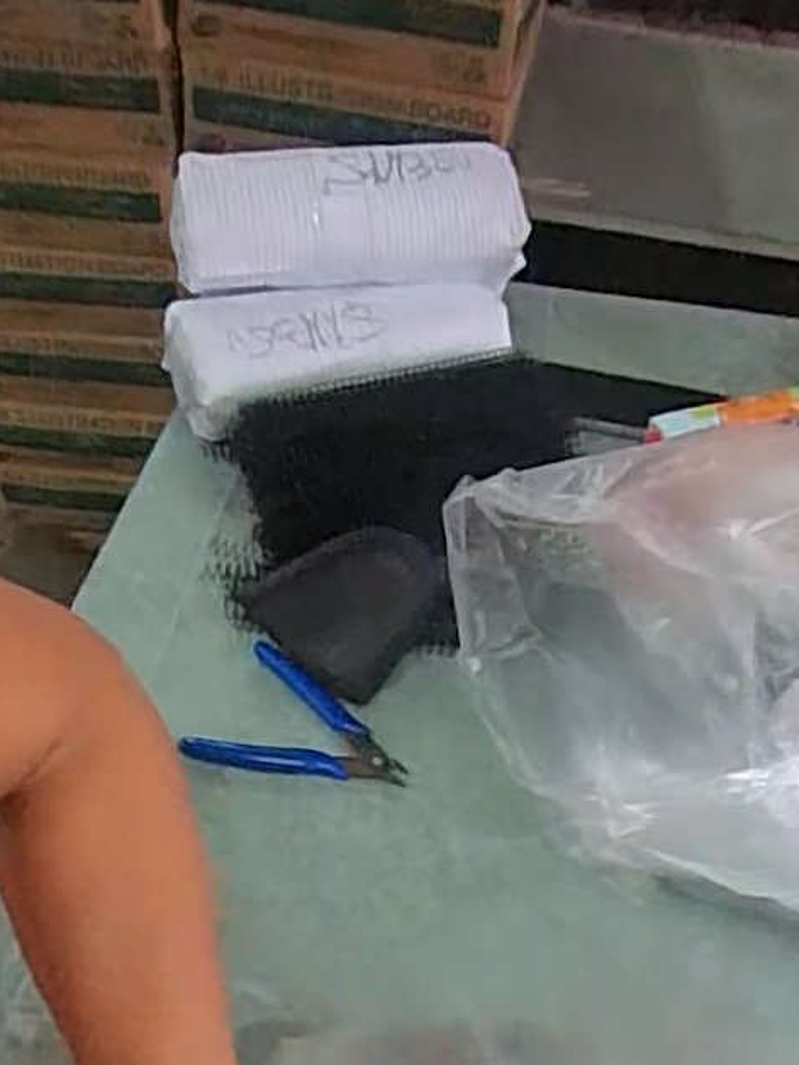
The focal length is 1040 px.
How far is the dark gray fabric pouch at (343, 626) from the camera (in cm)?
65.7
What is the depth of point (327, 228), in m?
0.78
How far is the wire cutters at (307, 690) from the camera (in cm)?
60.1
